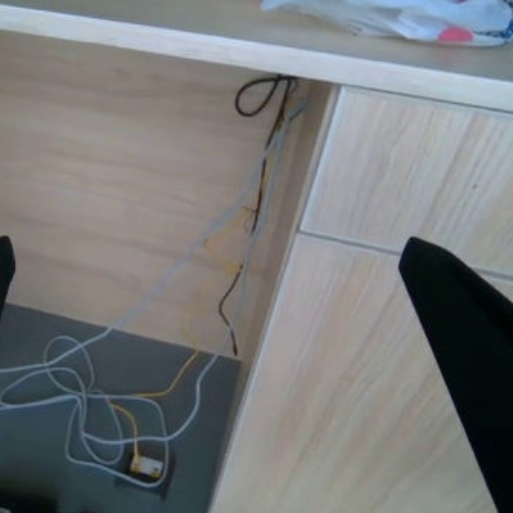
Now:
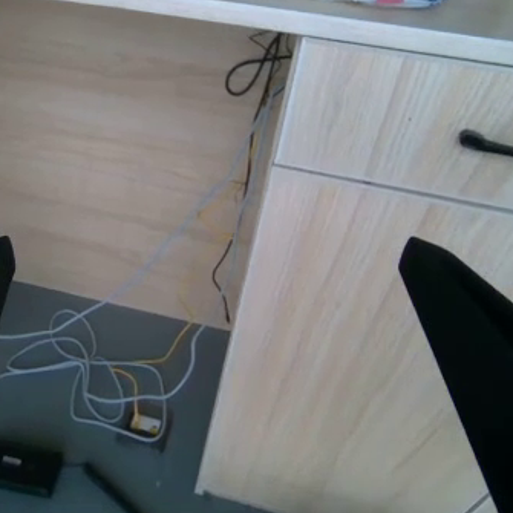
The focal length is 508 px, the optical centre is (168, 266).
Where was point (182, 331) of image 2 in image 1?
[187, 362]
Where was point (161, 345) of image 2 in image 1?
[164, 376]
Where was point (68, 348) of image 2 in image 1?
[64, 379]
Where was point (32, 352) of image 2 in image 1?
[26, 384]
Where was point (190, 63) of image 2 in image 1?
[196, 81]
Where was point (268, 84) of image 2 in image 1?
[284, 106]
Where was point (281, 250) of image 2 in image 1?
[303, 323]
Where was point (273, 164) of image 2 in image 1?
[298, 230]
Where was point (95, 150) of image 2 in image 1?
[92, 172]
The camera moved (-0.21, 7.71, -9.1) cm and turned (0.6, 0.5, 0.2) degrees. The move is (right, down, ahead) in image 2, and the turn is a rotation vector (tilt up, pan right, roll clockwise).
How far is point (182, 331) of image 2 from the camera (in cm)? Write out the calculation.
Same point in image 1: (187, 362)
Lens distortion: small
Corrected for the turn = (187, 362) rotated by (-0.6, -0.5, -0.2) degrees = (183, 367)
Parallax in y = 367 - 331 = 36 px
Pixels from centre = 367 - 266 = 101 px
Depth = (focal length * move down - pixels from centre * move ahead) / parallax = (508 * 7.71 - 101 * (-9.1)) / 36 = (3916.68 - (-919.1)) / 36 = 4835.78 / 36 = 134.3 cm
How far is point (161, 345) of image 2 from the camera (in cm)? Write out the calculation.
Same point in image 1: (164, 376)
Lens distortion: small
Corrected for the turn = (164, 376) rotated by (-0.6, -0.5, -0.2) degrees = (160, 382)
Parallax in y = 382 - 345 = 37 px
Pixels from centre = 382 - 266 = 116 px
Depth = (focal length * move down - pixels from centre * move ahead) / parallax = (508 * 7.71 - 116 * (-9.1)) / 37 = (3916.68 - (-1055.6)) / 37 = 4972.28 / 37 = 134.4 cm
